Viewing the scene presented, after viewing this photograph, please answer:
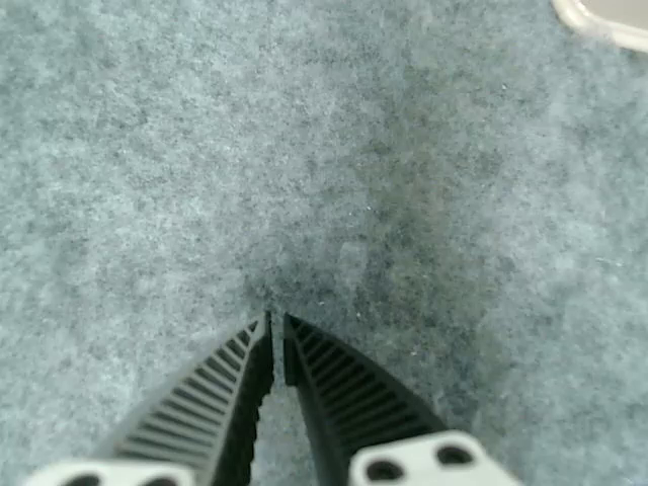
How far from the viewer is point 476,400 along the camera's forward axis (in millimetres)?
157

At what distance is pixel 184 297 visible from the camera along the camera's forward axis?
0.519 feet

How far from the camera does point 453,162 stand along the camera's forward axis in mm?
163

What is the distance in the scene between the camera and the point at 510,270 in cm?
16.1

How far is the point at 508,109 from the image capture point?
0.164m

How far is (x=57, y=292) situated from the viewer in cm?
15.7

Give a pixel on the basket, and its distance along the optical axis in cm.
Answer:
(608, 19), 15.9 cm

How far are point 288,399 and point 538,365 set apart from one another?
0.283 ft

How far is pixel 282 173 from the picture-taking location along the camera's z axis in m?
0.161

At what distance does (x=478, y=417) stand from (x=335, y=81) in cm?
12.6

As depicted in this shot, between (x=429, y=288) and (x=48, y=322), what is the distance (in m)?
0.131

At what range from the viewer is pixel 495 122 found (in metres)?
0.164

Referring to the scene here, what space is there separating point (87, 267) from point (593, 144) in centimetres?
18.2

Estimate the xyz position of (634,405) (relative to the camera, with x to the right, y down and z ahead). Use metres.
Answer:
(0.111, 0.058, 0.158)

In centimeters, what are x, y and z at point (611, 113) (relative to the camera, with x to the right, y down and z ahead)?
(10.6, -4.4, 16.4)
